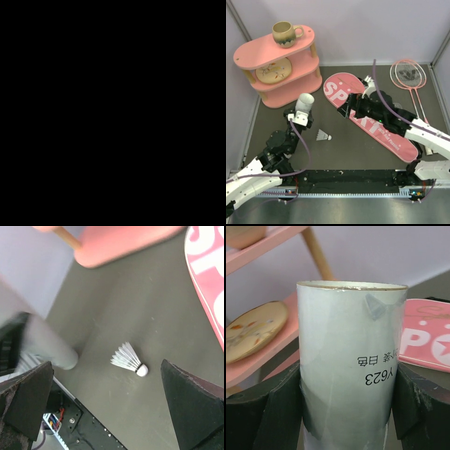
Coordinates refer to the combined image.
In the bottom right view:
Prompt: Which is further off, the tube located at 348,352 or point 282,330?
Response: Point 282,330.

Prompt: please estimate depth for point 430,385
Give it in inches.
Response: 3.4 inches.

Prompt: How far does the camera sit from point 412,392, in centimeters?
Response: 8.6 centimeters.

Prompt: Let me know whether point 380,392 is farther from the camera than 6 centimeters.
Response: Yep.

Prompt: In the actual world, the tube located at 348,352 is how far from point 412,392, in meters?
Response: 0.037 meters.

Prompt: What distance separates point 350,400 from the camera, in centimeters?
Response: 9.1 centimeters.

